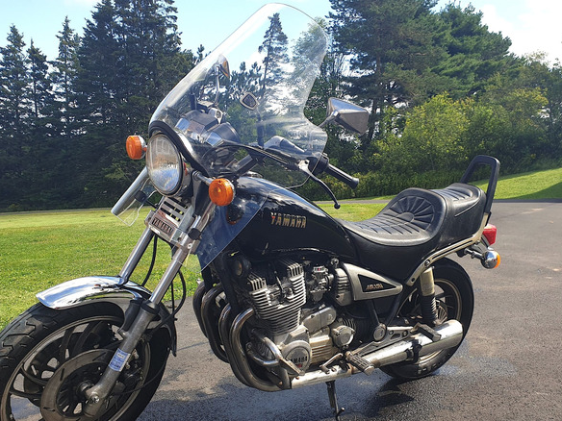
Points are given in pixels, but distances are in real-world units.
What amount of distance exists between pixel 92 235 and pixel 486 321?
27.8 ft

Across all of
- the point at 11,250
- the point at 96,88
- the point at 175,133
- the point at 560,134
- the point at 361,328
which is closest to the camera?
the point at 175,133

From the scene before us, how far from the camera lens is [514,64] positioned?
1835 inches

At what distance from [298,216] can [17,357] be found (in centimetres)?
150

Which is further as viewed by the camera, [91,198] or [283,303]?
[91,198]

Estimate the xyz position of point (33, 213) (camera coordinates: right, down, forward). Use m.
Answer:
(-11.60, 0.16, 23.26)

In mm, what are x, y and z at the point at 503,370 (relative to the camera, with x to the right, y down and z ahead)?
(1650, 1186, 3614)

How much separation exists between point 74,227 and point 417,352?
1137 centimetres

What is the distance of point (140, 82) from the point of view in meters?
38.2

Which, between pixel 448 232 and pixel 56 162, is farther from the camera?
pixel 56 162

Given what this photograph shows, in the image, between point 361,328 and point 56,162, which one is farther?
point 56,162

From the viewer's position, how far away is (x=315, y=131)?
2.65 meters

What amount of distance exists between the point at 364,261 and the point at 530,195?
61.8ft

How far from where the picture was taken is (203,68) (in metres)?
2.63

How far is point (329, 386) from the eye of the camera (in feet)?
9.51

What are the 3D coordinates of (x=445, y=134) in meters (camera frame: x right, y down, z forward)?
(9.72, -4.53, 28.97)

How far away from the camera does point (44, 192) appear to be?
37.4 metres

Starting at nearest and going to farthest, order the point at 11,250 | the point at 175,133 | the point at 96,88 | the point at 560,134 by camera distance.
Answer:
1. the point at 175,133
2. the point at 11,250
3. the point at 560,134
4. the point at 96,88

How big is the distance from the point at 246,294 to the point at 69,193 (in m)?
38.5

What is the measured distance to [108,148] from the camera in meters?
36.6

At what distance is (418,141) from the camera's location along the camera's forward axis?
2940 cm

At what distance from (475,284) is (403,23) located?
32.6m

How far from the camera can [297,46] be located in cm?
262
